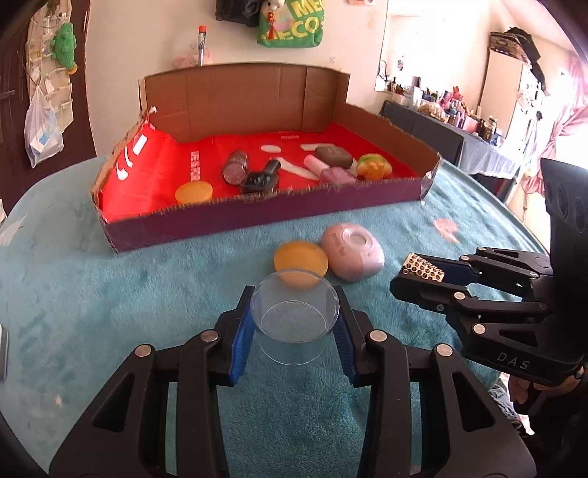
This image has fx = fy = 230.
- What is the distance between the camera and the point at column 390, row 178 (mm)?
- 288 mm.
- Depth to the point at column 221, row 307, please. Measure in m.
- 0.14 m.
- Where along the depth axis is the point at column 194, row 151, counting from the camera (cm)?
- 31 cm.
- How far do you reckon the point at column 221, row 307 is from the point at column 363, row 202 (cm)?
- 17 cm.
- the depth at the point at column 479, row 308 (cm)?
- 9 cm.
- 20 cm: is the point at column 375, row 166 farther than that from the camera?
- Yes.
